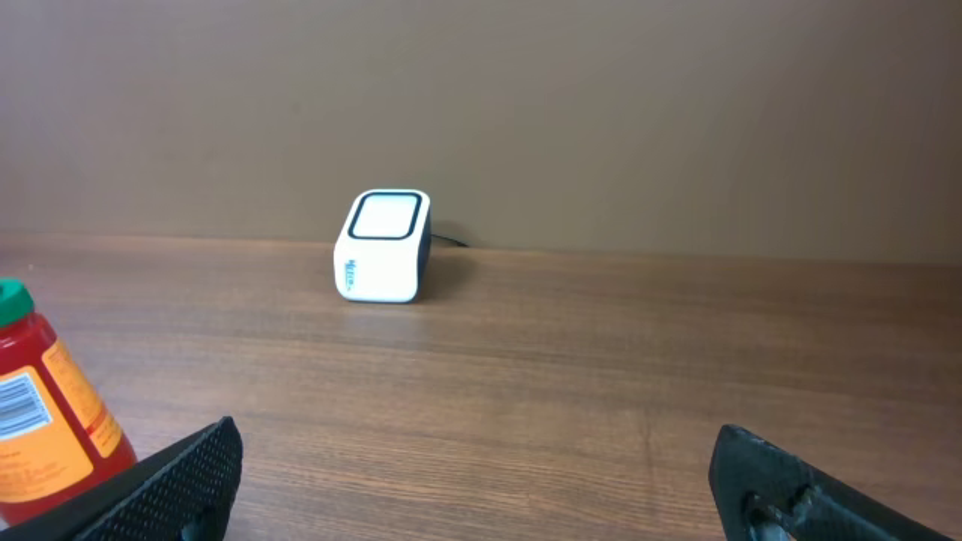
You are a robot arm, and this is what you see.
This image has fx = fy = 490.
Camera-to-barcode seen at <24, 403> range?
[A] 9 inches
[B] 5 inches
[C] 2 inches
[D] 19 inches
[A] 9 inches
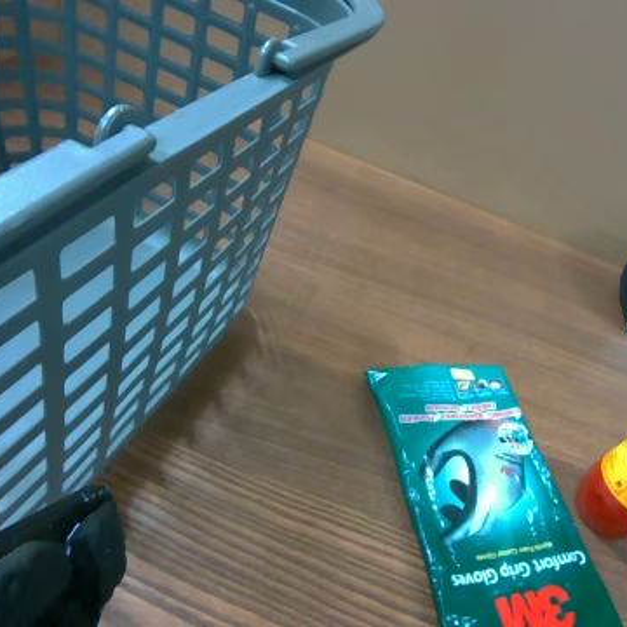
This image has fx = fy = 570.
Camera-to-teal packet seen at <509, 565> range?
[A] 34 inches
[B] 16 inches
[B] 16 inches
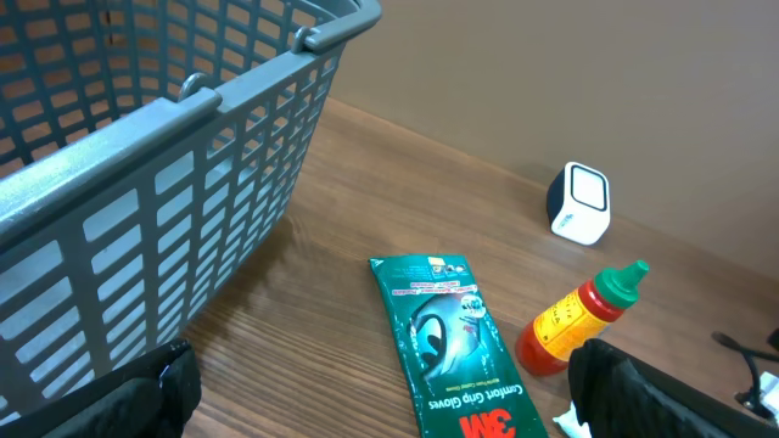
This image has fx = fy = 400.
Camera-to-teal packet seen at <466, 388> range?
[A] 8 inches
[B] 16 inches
[B] 16 inches
